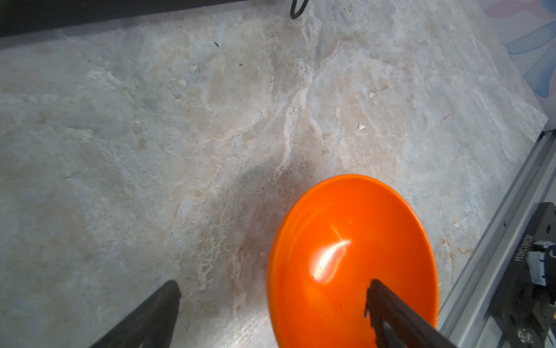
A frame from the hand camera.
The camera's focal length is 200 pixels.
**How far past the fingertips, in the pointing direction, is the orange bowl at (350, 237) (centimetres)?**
5.1

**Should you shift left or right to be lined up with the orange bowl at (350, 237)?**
right

